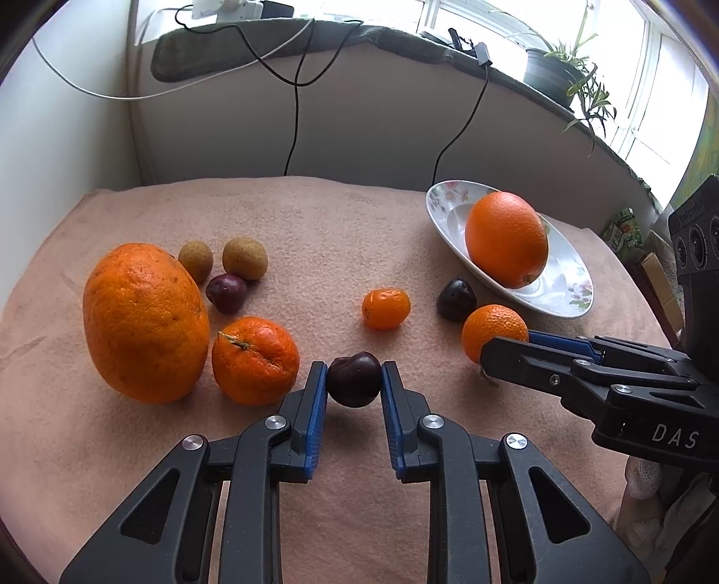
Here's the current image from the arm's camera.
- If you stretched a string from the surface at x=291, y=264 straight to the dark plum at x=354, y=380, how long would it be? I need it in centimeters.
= 10.0
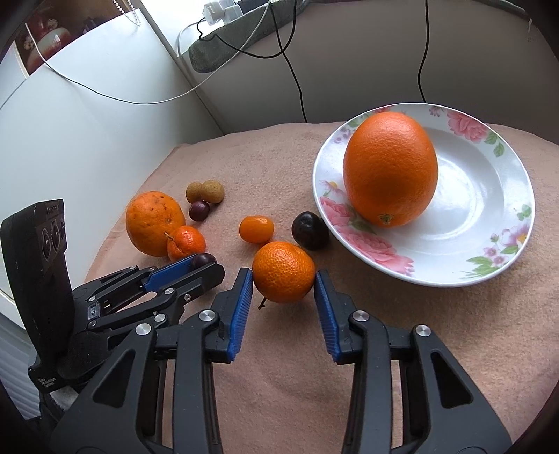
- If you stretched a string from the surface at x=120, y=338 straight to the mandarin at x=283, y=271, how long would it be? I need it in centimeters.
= 9.8
